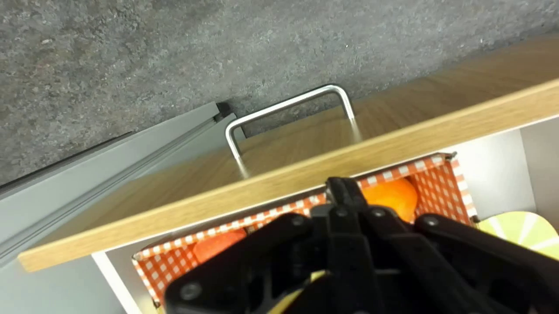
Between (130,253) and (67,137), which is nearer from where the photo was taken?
(130,253)

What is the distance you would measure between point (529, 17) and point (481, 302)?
108.8cm

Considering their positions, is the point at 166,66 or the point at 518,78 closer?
the point at 518,78

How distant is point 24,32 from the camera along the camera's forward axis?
112.4 cm

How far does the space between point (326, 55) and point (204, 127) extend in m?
0.437

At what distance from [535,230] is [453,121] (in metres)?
0.196

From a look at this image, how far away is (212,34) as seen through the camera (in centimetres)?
102.2

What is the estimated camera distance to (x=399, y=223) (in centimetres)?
12.0

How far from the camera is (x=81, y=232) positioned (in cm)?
23.5

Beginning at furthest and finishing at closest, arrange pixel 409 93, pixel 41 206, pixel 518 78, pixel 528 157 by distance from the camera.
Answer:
1. pixel 41 206
2. pixel 528 157
3. pixel 409 93
4. pixel 518 78

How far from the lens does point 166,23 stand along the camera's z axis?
3.392 ft

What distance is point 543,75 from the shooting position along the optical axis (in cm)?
16.9

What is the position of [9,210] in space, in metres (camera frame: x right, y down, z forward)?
(-0.282, 0.055, 0.334)

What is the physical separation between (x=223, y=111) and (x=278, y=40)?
27.9 cm

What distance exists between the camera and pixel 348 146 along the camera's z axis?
0.594 ft

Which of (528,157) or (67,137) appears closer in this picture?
(528,157)

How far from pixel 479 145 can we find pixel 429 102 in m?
0.118

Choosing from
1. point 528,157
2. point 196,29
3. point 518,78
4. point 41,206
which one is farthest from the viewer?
point 196,29

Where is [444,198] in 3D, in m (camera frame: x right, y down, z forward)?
(0.121, 0.030, 0.237)

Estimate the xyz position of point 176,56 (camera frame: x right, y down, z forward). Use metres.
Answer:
(-0.347, -0.337, 1.063)

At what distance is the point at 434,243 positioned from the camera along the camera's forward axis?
114mm

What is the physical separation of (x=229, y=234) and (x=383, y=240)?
206 millimetres

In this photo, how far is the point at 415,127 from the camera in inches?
6.67
